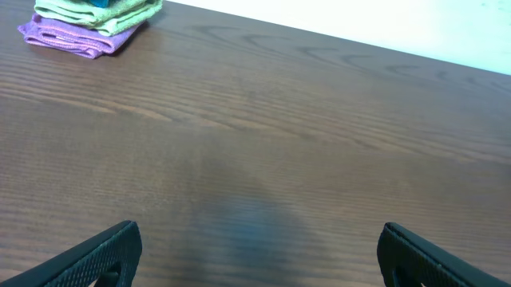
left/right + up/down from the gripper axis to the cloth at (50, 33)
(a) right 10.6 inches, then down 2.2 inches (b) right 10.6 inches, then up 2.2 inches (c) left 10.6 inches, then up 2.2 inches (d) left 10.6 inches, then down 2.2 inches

c

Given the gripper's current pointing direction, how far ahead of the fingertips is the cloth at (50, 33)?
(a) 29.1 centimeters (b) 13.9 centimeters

a

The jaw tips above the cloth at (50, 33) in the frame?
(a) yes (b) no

b

